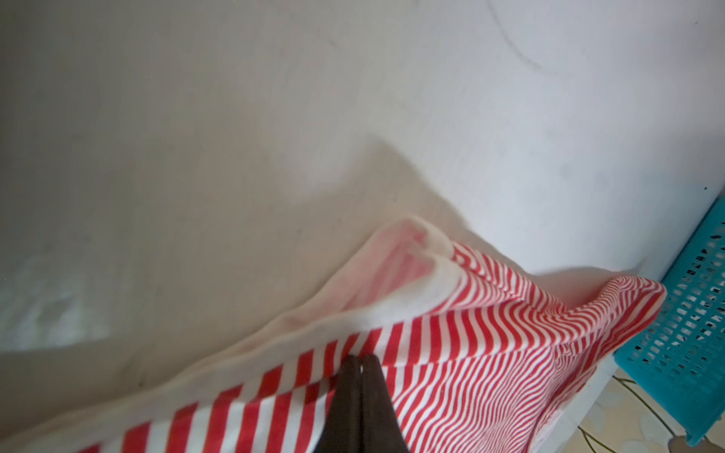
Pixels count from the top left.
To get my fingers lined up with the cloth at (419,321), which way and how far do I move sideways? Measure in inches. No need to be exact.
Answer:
right 1 in
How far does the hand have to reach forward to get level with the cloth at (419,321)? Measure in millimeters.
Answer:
approximately 13 mm
